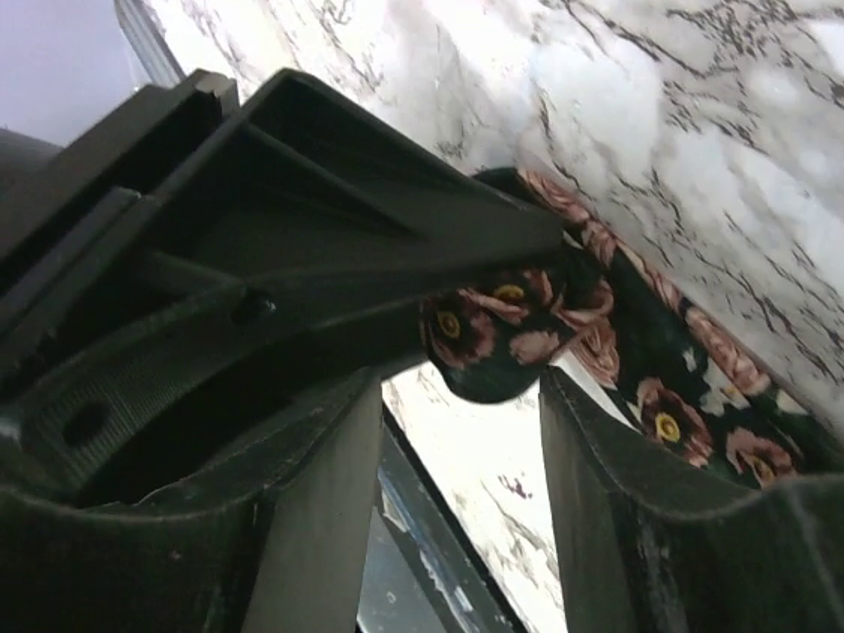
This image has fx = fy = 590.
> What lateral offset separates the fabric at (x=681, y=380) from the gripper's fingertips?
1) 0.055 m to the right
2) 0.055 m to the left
1
